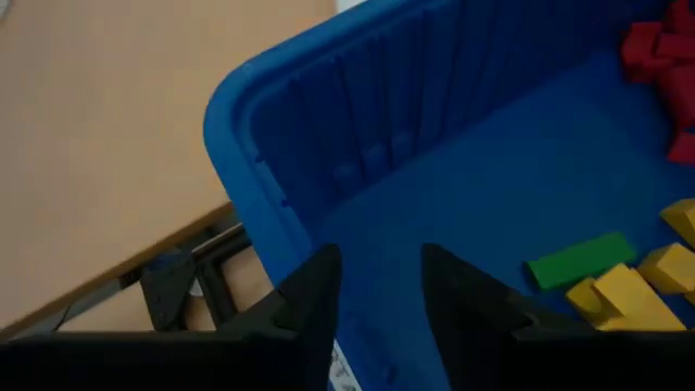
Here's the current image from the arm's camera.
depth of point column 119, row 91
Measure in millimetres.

Roughly 498 millimetres from the viewpoint.

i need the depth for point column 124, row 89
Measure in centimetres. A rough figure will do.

I'd estimate 50 centimetres.

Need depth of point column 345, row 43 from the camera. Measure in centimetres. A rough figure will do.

The depth is 22 centimetres.

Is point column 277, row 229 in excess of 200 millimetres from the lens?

No.

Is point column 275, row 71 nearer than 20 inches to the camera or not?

Yes.

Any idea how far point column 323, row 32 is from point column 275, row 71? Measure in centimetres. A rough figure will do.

About 4 centimetres apart.

